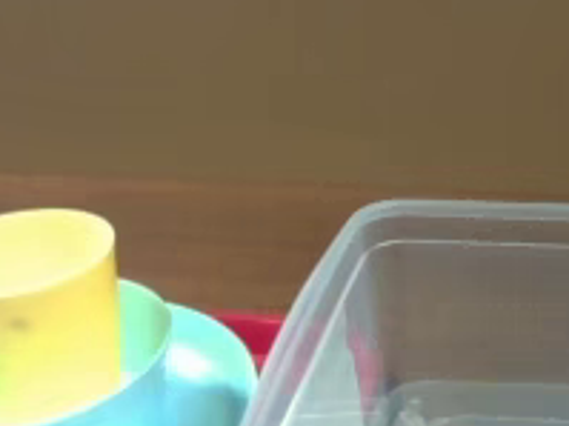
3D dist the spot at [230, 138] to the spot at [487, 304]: 31.4 cm
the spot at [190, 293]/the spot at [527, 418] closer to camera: The spot at [527, 418]
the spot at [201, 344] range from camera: 44.7 cm
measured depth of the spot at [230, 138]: 65.0 cm
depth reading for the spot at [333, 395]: 31.2 cm
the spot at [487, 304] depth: 37.1 cm
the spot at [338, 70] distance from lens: 60.3 cm
